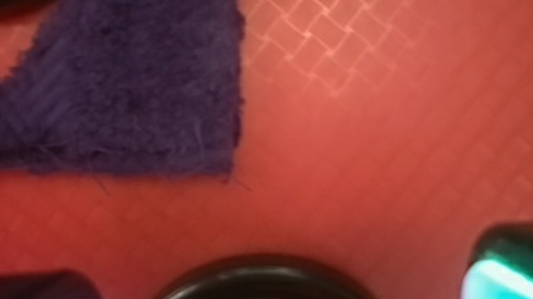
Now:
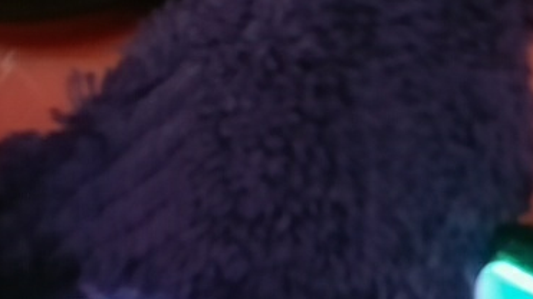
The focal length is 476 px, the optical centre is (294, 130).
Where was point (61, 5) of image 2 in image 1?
out of view
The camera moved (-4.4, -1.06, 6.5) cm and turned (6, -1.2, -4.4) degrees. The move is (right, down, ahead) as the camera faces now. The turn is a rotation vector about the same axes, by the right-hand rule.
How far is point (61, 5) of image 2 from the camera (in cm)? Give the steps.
In image 1: out of view, so can't triangulate
Depth by eye: about 6.0 cm
